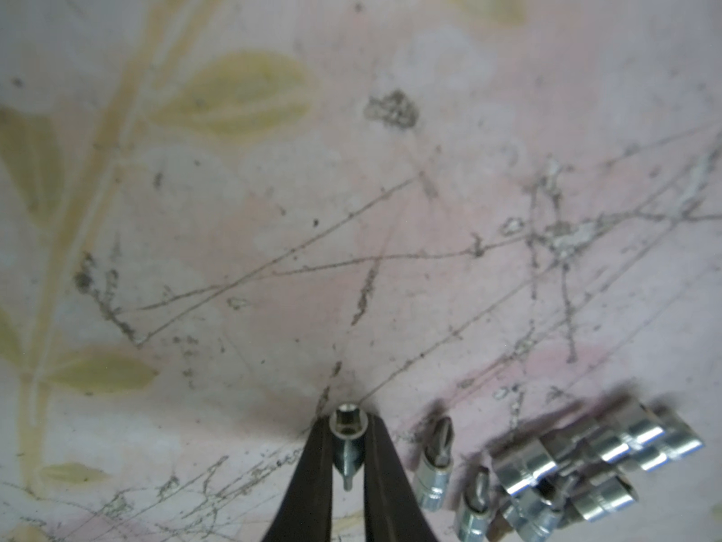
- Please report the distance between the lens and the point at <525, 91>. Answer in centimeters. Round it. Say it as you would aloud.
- Six centimetres
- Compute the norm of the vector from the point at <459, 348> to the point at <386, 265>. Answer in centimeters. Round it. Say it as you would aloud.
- Three centimetres
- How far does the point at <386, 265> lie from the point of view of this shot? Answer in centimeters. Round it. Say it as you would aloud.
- Seven centimetres
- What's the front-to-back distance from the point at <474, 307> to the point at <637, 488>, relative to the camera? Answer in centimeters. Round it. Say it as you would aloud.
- Four centimetres
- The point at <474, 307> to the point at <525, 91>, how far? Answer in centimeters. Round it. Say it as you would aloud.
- Five centimetres
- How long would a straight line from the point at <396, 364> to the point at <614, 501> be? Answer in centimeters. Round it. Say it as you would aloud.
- Nine centimetres
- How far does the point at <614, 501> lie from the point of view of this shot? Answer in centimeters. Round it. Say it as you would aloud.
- Eleven centimetres
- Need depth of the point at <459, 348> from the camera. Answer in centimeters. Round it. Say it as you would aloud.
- Eight centimetres
